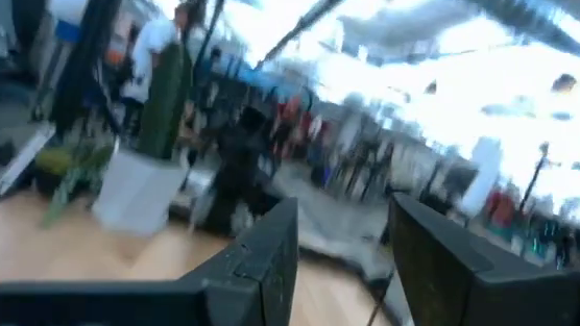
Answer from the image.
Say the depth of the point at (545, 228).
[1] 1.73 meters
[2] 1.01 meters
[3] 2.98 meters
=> [3] 2.98 meters
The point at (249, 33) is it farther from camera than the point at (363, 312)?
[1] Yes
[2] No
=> [1] Yes
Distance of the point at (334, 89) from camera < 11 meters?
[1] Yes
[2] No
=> [1] Yes
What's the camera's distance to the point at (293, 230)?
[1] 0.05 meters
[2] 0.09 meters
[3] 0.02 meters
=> [2] 0.09 meters
